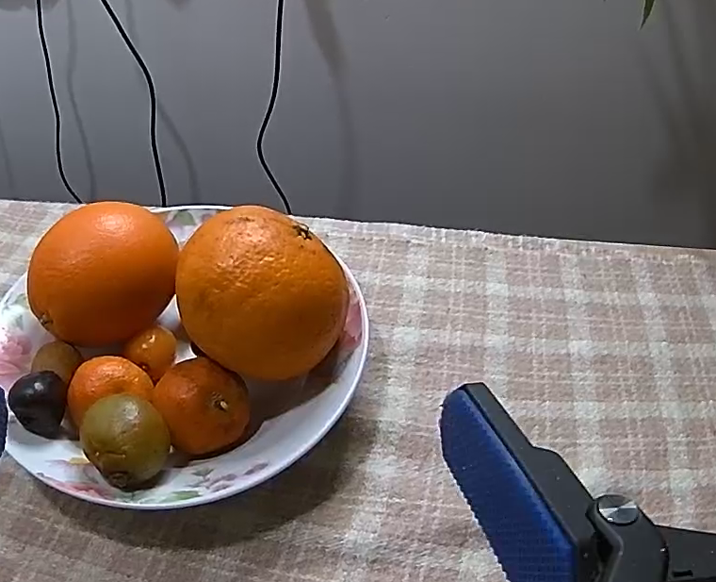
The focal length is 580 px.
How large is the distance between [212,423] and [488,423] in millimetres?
142

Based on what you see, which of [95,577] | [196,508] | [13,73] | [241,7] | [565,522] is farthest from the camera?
[13,73]

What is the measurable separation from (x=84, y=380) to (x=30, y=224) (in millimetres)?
192

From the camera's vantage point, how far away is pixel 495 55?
1.456ft

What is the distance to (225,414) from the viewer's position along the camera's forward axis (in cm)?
21.5

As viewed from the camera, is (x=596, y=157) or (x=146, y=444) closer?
(x=146, y=444)

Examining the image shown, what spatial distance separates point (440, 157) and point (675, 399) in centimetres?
31.9

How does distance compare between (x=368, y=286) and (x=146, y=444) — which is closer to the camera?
(x=146, y=444)

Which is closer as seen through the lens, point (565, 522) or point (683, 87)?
point (565, 522)

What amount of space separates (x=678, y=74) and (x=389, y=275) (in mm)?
339

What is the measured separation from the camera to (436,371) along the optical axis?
27.6 centimetres

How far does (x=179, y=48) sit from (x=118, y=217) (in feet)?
0.94

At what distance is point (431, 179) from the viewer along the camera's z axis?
0.53 m

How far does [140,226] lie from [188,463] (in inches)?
4.21

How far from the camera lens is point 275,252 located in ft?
0.70

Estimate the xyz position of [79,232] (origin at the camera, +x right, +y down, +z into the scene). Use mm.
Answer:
(-121, -25, 232)

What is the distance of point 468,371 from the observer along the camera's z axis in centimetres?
27.7

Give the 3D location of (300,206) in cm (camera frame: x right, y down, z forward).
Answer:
(-5.6, -8.3, 56.6)

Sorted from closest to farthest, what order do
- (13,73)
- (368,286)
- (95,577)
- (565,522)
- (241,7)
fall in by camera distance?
(565,522), (95,577), (368,286), (241,7), (13,73)

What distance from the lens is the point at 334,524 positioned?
0.710 feet

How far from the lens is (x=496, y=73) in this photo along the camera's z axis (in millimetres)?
454

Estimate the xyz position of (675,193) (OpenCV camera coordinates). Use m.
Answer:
(0.320, -0.083, 0.508)

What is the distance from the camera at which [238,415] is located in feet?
0.72
